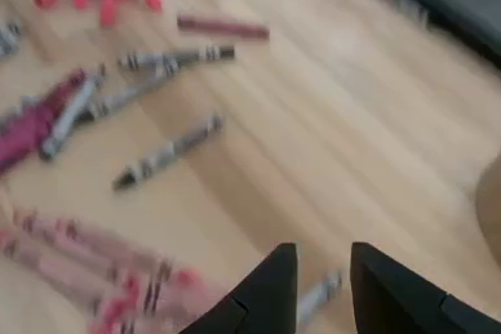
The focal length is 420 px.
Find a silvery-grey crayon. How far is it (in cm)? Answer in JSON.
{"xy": [163, 157], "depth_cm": 28.2}
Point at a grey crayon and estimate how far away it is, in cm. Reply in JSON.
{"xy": [133, 61], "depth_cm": 32.6}
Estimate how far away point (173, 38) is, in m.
0.351
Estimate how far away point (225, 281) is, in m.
0.241
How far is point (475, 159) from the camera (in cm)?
31.4
